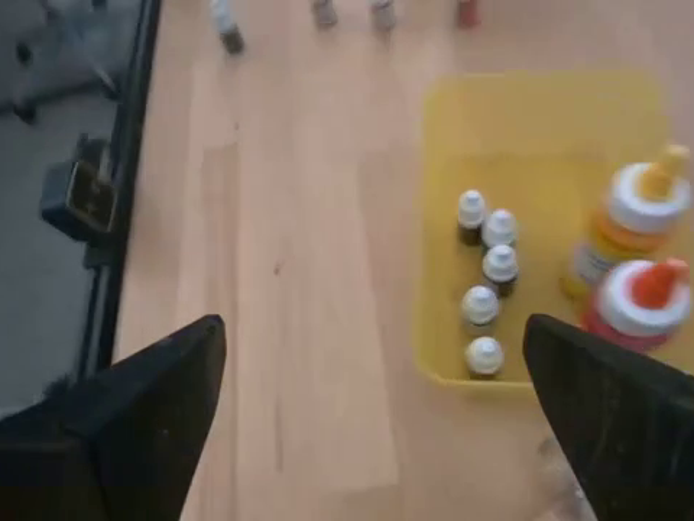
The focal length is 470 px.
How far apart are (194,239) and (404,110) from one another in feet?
0.62

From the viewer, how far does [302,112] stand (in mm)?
385

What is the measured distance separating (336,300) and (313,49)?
0.792 feet

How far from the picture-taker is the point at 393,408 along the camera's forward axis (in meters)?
0.27

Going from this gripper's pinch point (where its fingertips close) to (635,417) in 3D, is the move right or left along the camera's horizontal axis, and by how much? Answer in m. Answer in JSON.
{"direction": "right", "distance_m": 0.034}

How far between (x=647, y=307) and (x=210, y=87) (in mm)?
385

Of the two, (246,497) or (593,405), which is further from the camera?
(246,497)

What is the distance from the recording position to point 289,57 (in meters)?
0.42

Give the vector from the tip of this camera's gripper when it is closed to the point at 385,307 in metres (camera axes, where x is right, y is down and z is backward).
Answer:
(0.014, 0.011, -0.186)

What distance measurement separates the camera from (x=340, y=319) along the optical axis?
29.8 cm

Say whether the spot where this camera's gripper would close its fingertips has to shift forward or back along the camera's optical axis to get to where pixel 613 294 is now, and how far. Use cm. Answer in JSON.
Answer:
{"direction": "forward", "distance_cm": 7.1}

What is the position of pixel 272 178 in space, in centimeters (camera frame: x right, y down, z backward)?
(-5.8, -6.3, -36.0)

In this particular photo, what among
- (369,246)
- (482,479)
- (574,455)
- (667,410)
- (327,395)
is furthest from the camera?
(369,246)

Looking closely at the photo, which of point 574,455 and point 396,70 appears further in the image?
point 396,70

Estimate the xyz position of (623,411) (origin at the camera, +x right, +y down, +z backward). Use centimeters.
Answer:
(4.3, 2.4, -7.2)

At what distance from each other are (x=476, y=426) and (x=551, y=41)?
0.978ft

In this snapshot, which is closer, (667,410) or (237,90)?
(667,410)

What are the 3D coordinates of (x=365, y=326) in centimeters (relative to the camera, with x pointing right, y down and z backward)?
(1.1, 4.1, -29.3)

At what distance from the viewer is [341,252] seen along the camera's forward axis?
31.9cm

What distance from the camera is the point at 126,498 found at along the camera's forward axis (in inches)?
2.25

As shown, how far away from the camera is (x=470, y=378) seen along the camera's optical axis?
0.27m

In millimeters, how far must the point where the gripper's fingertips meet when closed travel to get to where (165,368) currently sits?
53

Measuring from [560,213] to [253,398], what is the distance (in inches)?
8.90

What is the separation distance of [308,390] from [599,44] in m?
0.33

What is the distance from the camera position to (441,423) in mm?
258

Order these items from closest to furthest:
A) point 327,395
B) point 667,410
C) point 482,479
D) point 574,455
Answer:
1. point 667,410
2. point 574,455
3. point 482,479
4. point 327,395

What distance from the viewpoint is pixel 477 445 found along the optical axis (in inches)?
9.85
